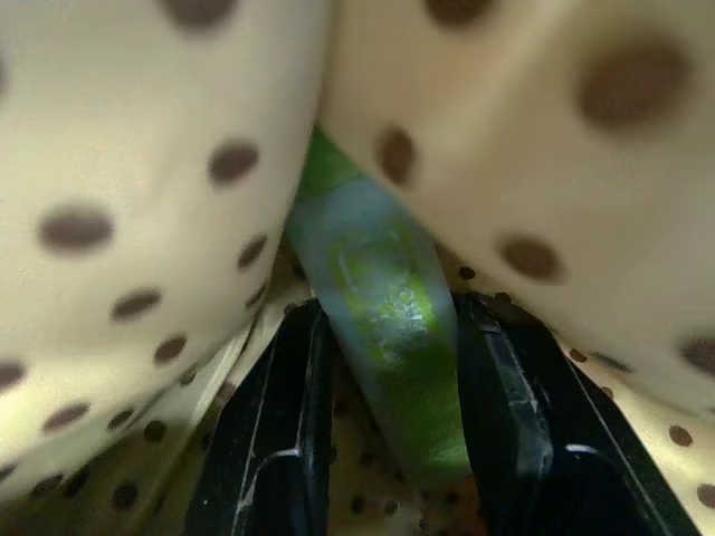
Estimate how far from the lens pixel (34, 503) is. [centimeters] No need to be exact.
roughly 8 centimeters
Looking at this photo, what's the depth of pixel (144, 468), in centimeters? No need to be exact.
roughly 9 centimeters
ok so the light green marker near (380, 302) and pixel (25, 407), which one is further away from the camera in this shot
the light green marker near (380, 302)
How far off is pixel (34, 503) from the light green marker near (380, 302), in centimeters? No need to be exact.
roughly 7 centimeters
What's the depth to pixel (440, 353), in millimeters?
roughly 88 millimeters
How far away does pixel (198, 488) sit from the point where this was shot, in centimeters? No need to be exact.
roughly 6 centimeters
